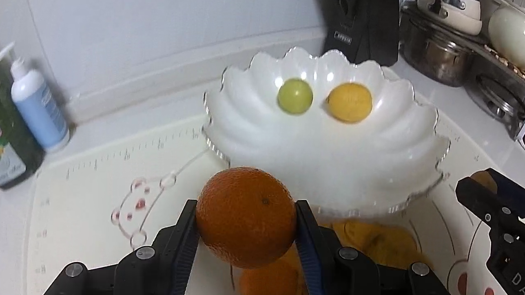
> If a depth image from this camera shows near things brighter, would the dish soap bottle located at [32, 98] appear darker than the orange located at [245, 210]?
yes
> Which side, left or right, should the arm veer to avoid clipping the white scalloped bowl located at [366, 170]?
left
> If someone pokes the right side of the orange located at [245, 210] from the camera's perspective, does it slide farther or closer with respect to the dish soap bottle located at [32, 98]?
closer
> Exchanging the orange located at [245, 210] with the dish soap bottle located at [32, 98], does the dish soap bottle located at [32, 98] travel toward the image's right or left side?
right
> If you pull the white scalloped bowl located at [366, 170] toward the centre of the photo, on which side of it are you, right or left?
left
